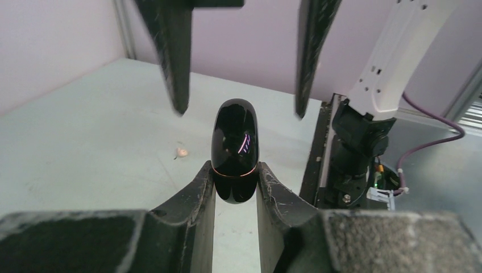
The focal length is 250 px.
Width-wise, the black earbud comes in at 2.3 centimeters.
The black earbud lies at roughly 11.3 centimeters from the camera.
The longest side of the black earbud is approximately 5.6 centimeters.
